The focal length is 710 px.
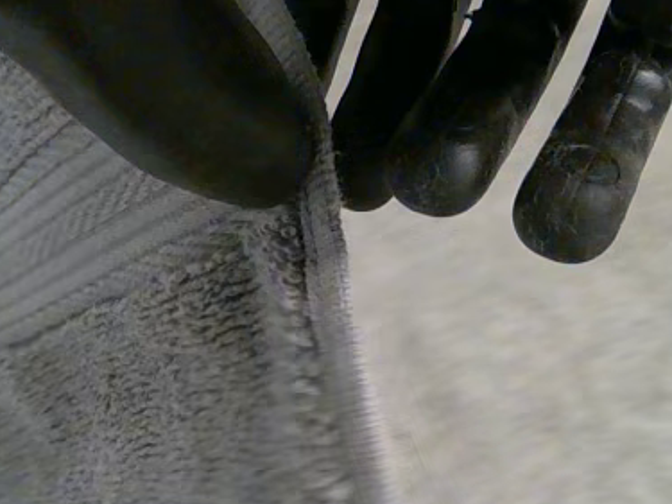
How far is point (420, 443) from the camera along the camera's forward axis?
0.715 meters

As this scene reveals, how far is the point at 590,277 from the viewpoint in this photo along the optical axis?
25.28 inches

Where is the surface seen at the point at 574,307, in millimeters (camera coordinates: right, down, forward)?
(221, 52, 650)

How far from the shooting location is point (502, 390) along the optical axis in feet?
2.229

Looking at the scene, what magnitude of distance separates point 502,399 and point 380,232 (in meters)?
0.203

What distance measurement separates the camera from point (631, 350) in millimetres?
631

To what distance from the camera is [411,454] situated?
2.362 ft

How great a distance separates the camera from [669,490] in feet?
2.047

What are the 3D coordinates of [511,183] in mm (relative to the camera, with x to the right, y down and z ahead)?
(165, -64, 663)

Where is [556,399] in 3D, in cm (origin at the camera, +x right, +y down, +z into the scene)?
(20.8, 13.9, 66.0)

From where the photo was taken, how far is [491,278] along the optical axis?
26.68 inches

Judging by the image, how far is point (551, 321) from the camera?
65.8 cm

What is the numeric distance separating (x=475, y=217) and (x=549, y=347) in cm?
14.0

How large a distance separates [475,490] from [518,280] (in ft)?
0.703

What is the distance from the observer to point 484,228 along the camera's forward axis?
2.225 ft

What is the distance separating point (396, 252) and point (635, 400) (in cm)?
26.2
